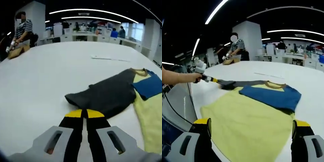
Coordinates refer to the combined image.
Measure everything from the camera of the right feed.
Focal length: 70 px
What's the depth to the blue sleeve near [272, 96]? Reply in plain English.

I'd estimate 12.0 in.

What's the depth to the spot at pixel [285, 29]? Reply in plain English.

I'd estimate 126.8 in.

What's the depth to the spot at pixel [254, 139]? Reply in plain English.

I'd estimate 5.7 in.

What's the depth to the dark grey sleeve near [240, 83]? Reply in plain English.

I'd estimate 19.7 in.

What's the depth to the striped shirt near [235, 45]? Reply in plain English.

I'd estimate 68.9 in.

What's the depth to the spot at pixel [224, 78]? Reply in plain English.

I'd estimate 26.1 in.

Please tell me whether the spot at pixel [243, 108] or the spot at pixel [260, 147] is farther from the camera. Reply in plain English.

The spot at pixel [243, 108] is more distant.

Distance of the spot at pixel [205, 58] from the lens? Reply in plain English.

That's 175.7 in.

